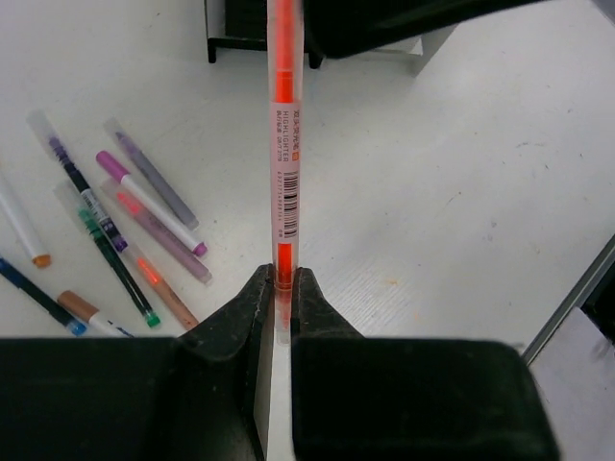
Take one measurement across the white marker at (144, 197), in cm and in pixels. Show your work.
True span ~ 12.5 cm
Opposite edges: (98, 153), (203, 254)
Span in pixels = sqrt((203 - 98)**2 + (254 - 153)**2) = 146 px
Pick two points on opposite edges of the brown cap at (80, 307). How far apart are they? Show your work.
True span ~ 2.9 cm
Opposite edges: (61, 294), (92, 316)
Span in pixels = sqrt((92 - 61)**2 + (316 - 294)**2) = 38 px
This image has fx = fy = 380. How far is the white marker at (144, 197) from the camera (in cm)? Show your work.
Distance = focal length * true span / span in pixels = 380 * 12.5 / 146 = 32.5 cm
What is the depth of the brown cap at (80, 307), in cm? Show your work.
Distance = focal length * true span / span in pixels = 380 * 2.9 / 38 = 29.0 cm
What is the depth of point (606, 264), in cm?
39.9
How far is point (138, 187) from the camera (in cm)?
32.1
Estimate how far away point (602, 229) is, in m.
0.408
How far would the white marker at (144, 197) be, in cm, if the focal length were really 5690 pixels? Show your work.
Distance = focal length * true span / span in pixels = 5690 * 12.5 / 146 = 487.2 cm
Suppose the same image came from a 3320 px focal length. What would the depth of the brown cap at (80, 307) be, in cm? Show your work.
Distance = focal length * true span / span in pixels = 3320 * 2.9 / 38 = 253.4 cm
